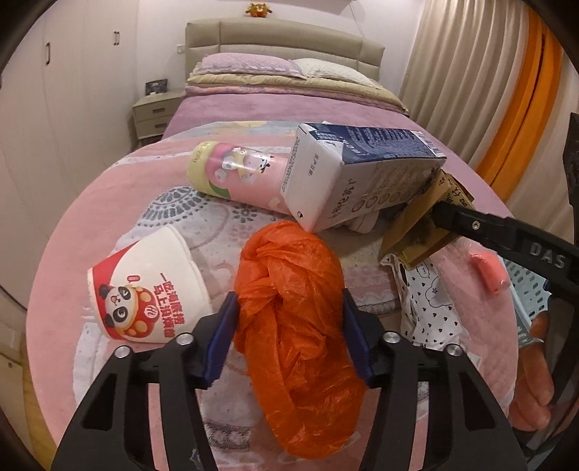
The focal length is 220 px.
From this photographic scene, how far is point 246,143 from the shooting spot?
276mm

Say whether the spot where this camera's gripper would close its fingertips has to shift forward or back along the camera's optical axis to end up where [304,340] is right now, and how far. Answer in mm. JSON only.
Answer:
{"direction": "back", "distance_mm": 35}

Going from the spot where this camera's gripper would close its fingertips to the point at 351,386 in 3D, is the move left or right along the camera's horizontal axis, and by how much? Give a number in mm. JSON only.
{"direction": "right", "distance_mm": 29}

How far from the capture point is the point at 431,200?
0.135m

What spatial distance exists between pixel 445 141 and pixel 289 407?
2.391m

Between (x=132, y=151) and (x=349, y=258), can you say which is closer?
(x=349, y=258)

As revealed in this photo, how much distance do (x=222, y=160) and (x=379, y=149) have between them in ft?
0.398

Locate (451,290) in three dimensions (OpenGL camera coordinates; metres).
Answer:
(0.161, -0.050, -0.176)

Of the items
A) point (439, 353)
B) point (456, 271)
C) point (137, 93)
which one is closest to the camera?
point (439, 353)

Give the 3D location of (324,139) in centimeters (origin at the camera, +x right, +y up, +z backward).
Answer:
(1.6, 5.0, -10.1)

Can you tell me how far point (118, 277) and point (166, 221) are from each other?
0.291 feet

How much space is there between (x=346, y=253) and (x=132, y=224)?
0.200m

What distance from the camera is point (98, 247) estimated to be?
15.1cm

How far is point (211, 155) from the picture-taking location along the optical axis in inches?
6.66

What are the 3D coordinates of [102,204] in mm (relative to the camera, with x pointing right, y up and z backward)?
(-209, 40, -180)

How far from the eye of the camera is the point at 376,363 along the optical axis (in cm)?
6.4

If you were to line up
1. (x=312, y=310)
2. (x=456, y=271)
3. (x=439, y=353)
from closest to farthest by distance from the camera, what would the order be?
(x=439, y=353)
(x=312, y=310)
(x=456, y=271)

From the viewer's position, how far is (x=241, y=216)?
0.647 ft

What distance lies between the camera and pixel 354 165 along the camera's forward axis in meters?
0.097

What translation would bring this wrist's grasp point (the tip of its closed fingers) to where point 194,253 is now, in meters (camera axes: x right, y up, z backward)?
(-0.076, 0.025, -0.036)

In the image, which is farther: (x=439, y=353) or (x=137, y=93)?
(x=137, y=93)

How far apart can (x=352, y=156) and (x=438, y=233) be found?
101 mm

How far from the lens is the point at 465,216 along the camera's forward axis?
10.5 centimetres

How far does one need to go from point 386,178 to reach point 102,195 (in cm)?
28.3

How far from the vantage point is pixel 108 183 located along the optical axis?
19.8 centimetres

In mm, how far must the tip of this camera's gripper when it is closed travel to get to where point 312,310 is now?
34

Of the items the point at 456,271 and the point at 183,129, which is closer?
the point at 456,271
